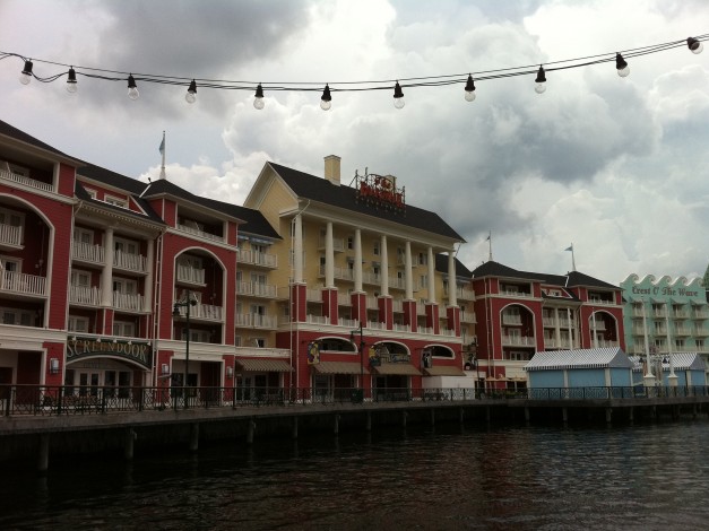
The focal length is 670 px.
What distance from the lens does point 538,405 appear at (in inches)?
2245

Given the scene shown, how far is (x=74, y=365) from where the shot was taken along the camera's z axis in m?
39.4

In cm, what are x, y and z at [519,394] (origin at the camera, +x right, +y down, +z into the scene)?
(1517, 1189, 6171)

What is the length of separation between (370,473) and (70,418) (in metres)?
12.2

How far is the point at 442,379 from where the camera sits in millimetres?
65243

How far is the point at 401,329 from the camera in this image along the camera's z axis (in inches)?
2579

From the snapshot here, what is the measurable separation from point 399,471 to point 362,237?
4059cm

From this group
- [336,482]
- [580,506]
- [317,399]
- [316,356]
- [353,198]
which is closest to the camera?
[580,506]

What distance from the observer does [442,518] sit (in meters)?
18.6

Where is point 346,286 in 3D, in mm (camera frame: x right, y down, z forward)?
(-757, 2006, 64438)

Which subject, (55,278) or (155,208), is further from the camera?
(155,208)

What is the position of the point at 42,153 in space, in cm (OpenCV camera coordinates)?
(-1675, -604, 3608)

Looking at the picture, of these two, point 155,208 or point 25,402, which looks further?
point 155,208

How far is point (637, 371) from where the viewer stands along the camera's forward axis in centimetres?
7335

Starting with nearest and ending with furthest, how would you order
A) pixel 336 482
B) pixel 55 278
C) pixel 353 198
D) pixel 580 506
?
pixel 580 506 → pixel 336 482 → pixel 55 278 → pixel 353 198

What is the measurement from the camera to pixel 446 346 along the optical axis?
69242mm

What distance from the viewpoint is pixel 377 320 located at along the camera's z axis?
6506cm

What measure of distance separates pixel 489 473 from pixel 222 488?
1062 cm

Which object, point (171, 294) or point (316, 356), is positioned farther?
point (316, 356)

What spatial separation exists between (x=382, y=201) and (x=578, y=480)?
4546 centimetres

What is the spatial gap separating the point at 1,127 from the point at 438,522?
99.3 feet

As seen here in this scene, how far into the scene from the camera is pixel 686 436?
139ft

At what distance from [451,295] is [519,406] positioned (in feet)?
56.7
